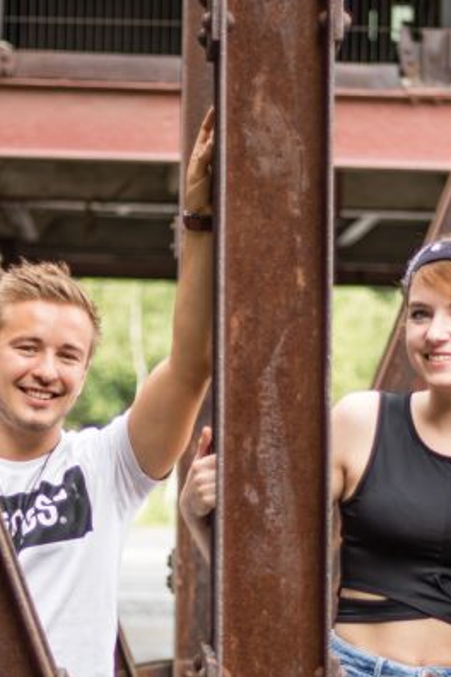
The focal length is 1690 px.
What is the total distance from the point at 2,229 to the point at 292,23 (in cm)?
1219

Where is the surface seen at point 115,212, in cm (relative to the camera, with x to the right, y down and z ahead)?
(-86, -97, 1327)

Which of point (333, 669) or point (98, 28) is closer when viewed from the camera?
point (333, 669)

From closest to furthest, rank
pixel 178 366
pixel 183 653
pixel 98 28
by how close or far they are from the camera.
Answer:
pixel 178 366
pixel 183 653
pixel 98 28

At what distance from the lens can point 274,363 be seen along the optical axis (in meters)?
2.59

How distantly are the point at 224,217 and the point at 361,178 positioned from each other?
887 centimetres

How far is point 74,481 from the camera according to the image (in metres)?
3.38

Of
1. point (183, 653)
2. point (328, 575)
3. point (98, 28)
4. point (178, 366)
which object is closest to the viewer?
point (328, 575)

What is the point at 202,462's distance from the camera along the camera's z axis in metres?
2.80

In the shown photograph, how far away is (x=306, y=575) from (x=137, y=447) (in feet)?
2.70

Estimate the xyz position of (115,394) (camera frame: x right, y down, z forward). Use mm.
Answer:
(-3838, 1938, 59026)

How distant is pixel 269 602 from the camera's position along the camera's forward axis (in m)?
2.56

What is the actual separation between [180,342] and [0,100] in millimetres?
7526

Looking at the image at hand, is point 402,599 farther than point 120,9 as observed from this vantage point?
No

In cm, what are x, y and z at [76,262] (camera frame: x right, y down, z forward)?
(-141, -71, 1613)

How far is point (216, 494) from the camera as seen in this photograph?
2.57 metres

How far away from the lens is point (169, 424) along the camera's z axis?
3.20 m

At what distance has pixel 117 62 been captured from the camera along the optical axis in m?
11.2

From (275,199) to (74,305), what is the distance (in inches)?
36.6

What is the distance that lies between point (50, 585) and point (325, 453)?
0.96 metres

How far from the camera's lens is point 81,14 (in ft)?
47.4

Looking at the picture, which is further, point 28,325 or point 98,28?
point 98,28

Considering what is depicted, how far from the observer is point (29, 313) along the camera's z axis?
3.39 meters
